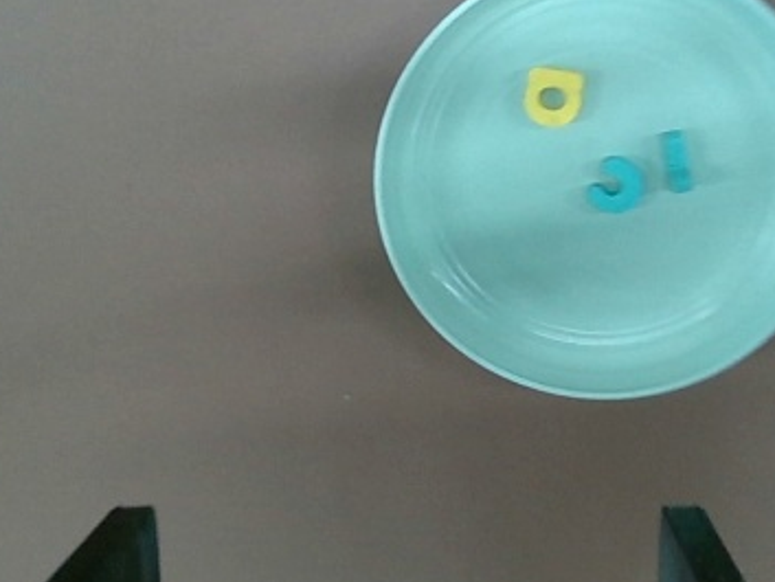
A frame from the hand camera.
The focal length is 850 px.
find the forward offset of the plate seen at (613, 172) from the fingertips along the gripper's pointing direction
The forward offset of the plate seen at (613, 172) from the gripper's fingertips along the gripper's pointing direction is 215 millimeters.
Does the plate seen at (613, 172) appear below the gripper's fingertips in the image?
No.
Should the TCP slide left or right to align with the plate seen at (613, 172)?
Compared with the jaws, the plate seen at (613, 172) is off to the right.
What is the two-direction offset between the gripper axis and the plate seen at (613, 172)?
To center the plate seen at (613, 172) on the tool axis, the gripper moves 75 millimeters to the right and 57 millimeters up.
